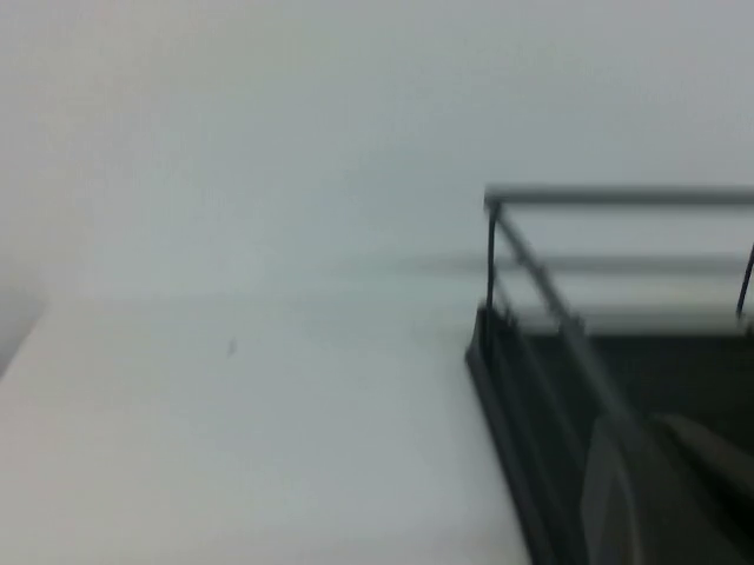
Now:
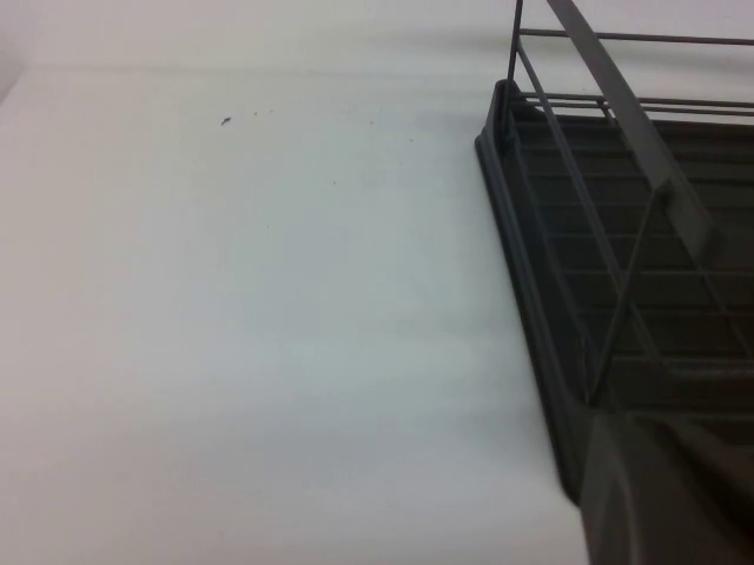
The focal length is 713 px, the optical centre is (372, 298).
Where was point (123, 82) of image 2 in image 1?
[144, 329]
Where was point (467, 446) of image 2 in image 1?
out of view
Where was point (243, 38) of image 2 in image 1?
[255, 283]
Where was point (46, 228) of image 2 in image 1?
[66, 483]
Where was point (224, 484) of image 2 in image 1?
out of view
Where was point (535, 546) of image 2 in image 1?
out of view
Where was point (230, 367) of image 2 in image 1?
out of view
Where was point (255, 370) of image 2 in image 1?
out of view
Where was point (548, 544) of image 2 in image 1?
out of view
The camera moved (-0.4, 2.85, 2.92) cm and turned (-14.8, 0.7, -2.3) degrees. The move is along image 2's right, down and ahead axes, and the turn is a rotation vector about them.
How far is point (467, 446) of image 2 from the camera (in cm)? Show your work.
Match in image 1: out of view, so can't triangulate
Estimated depth ≈ 29.7 cm
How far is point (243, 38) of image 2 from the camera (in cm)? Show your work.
Match in image 1: (255, 283)
Lens distortion: small
Without the rotation = (255, 283) rotated by (14.8, -0.7, 2.3) degrees = (246, 88)
Parallax in y = 88 - 38 = 50 px
Pixels from centre = 88 - 298 = -210 px
Depth = (focal length × move down - pixels from centre × move ahead) / parallax = (713 × 2.85 - (-210) × 2.92) / 50 = (2032.05 - (-613.2)) / 50 = 2645.25 / 50 = 52.9 cm
